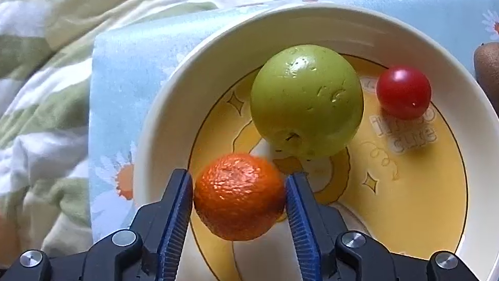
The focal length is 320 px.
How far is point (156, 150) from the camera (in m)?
0.140
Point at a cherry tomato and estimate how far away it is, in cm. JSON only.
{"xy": [404, 90], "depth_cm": 15.8}
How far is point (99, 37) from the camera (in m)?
0.219
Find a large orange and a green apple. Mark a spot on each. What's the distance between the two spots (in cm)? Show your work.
Large orange: at (240, 193), depth ≈ 9.9 cm
Green apple: at (307, 92), depth ≈ 12.7 cm
Offset in the image plane ≈ 4.2 cm
Depth offset = 12.7 - 9.9 = 2.8 cm
Total distance = sqrt(offset in the image plane^2 + depth offset^2) = sqrt(4.2^2 + 2.8^2) = 5.0 cm
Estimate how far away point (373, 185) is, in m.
0.156
